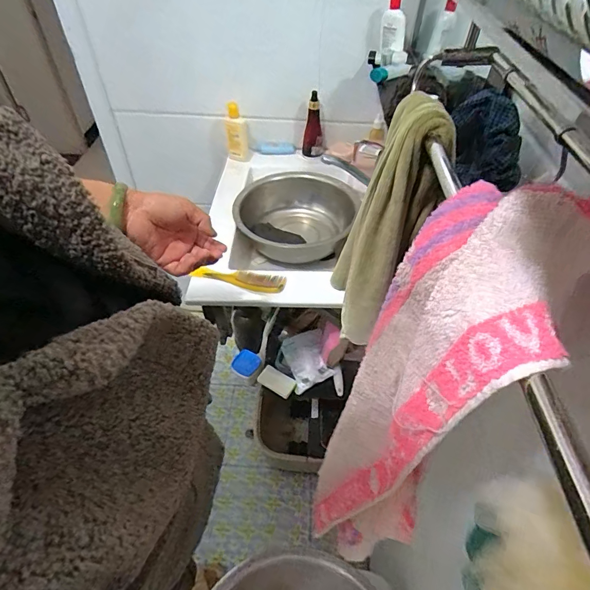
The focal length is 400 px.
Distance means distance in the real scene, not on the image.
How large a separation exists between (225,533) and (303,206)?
0.957m

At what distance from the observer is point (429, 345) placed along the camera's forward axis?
0.842ft

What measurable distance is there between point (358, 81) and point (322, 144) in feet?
0.604

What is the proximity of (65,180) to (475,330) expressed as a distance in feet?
0.815

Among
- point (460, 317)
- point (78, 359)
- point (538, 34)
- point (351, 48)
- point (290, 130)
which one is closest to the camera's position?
point (78, 359)

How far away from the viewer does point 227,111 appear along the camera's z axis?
1007mm

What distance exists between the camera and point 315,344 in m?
1.053

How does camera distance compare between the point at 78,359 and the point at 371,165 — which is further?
the point at 371,165

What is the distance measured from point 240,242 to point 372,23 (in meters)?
0.577

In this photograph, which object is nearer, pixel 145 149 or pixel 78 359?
pixel 78 359

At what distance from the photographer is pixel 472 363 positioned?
223 mm

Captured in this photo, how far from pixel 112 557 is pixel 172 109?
1087mm

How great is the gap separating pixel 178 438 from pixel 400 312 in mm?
188

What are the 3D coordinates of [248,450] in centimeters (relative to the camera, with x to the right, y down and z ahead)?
(-15.2, 50.9, 129.5)

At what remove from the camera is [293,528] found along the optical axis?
1162mm

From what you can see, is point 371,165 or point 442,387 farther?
point 371,165

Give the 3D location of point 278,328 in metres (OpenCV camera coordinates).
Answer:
(-0.046, 0.096, 1.127)

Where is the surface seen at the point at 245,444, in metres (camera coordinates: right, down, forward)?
(-0.162, 0.494, 1.308)

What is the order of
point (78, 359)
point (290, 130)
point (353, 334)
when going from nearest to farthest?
point (78, 359)
point (353, 334)
point (290, 130)

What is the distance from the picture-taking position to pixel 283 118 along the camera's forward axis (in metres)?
1.050

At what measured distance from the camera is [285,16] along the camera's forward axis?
908 mm

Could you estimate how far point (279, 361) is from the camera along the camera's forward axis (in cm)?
104.6

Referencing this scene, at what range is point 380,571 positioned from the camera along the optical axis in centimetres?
77.0
